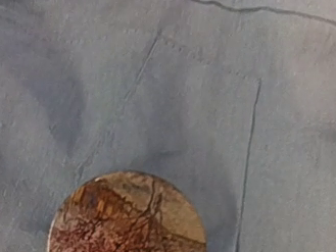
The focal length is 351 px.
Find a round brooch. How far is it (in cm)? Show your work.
Pixel: (128, 247)
Edge pixels: (47, 248), (205, 248)
Span in the image = 205 - 47 = 158 px
Actual span ≈ 4.4 cm
Depth = focal length × actual span / span in the image = 351 × 4.4 / 158 = 9.8 cm
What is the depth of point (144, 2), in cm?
12.9
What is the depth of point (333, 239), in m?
0.12
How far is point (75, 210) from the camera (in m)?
0.09
